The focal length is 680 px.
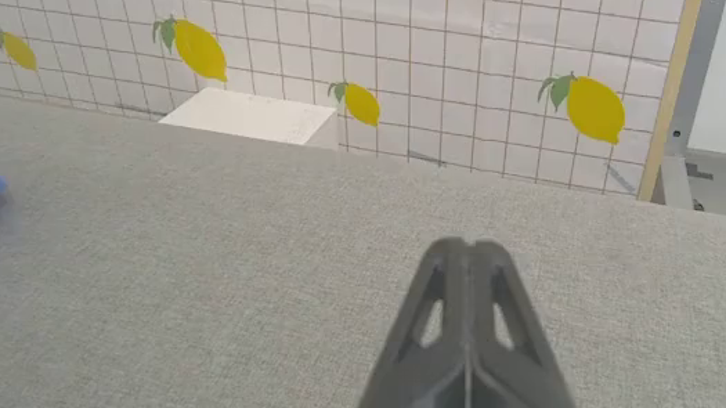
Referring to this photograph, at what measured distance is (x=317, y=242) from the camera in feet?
1.25

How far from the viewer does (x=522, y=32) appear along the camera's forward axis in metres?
0.88

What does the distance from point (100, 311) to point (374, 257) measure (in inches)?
5.29

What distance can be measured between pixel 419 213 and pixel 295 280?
0.308ft

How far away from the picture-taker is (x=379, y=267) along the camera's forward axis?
1.187 ft

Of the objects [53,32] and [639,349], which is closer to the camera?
[639,349]

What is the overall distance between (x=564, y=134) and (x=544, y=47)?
13.1cm

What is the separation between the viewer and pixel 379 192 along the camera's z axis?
16.86 inches

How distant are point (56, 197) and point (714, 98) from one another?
3.130 ft

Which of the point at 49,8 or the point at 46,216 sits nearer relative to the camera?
the point at 46,216

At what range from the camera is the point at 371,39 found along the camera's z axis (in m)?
0.96

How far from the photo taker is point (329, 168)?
459mm

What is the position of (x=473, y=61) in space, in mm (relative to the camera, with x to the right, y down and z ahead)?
(154, -195, 925)

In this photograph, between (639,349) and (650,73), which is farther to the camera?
(650,73)

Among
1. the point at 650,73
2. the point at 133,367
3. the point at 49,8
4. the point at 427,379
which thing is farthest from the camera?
the point at 49,8

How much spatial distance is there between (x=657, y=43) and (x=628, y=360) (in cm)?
63.8

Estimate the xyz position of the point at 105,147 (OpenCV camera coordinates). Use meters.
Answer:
(-0.174, -0.039, 0.489)

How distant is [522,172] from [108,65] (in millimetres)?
690

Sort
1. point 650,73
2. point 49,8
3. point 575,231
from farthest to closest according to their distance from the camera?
point 49,8 > point 650,73 > point 575,231

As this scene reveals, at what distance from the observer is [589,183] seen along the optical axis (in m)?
0.95

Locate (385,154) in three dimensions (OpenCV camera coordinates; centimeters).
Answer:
(3.7, -7.5, 104.2)

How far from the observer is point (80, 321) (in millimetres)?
330

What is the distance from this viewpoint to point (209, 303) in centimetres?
33.7
